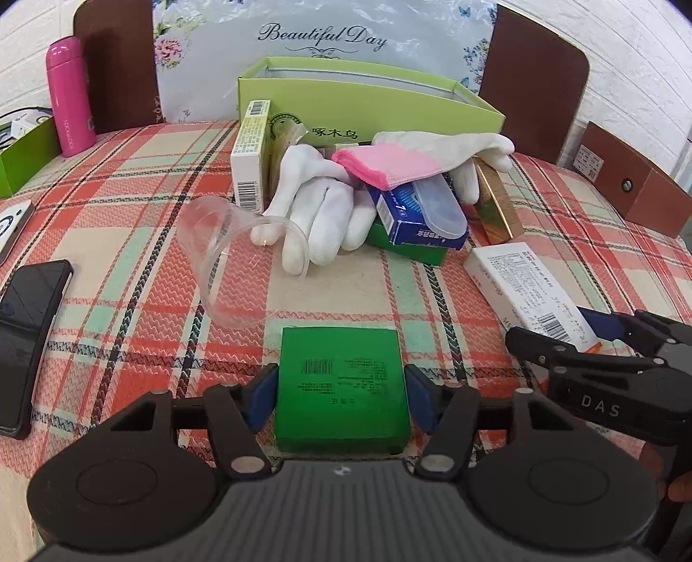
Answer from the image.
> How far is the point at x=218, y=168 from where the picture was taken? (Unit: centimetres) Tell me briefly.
The point at x=218, y=168 is at a depth of 29 cm.
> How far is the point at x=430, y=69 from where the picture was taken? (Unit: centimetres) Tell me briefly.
The point at x=430, y=69 is at a depth of 37 cm.
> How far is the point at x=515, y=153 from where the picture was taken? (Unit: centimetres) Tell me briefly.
The point at x=515, y=153 is at a depth of 44 cm.
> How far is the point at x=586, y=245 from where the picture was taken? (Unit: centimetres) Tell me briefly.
The point at x=586, y=245 is at a depth of 30 cm.
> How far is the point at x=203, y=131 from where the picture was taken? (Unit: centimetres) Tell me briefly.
The point at x=203, y=131 is at a depth of 36 cm.
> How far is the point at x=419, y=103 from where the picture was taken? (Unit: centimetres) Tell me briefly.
The point at x=419, y=103 is at a depth of 27 cm.
